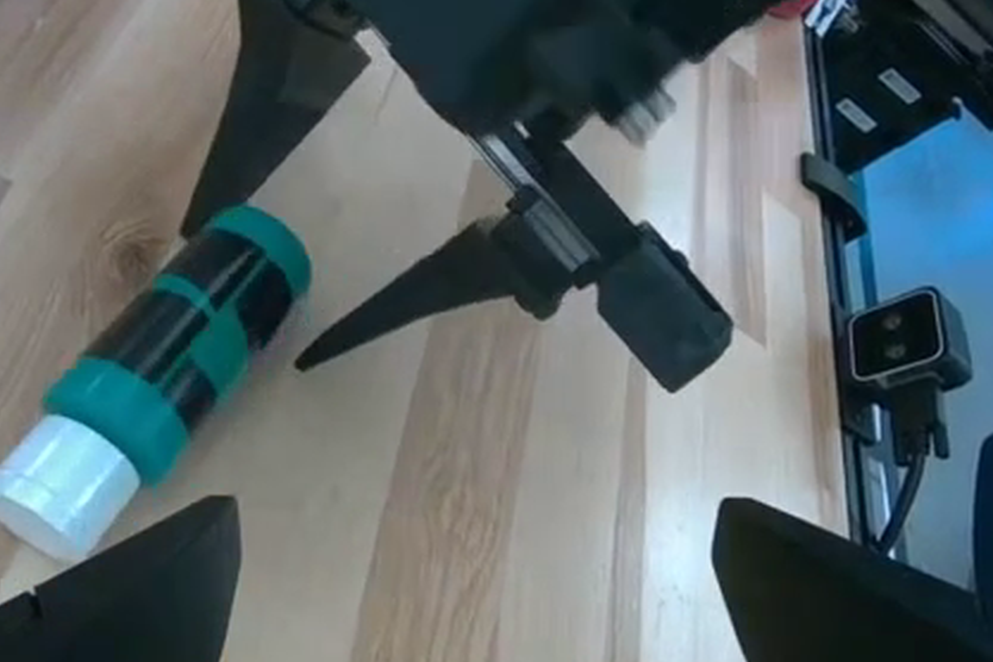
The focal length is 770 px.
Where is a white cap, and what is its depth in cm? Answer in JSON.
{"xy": [55, 494], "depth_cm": 16.5}
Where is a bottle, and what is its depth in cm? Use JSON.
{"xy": [163, 365], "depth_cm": 18.0}
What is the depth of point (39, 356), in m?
0.198
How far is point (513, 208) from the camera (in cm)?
18.8
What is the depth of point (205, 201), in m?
0.216
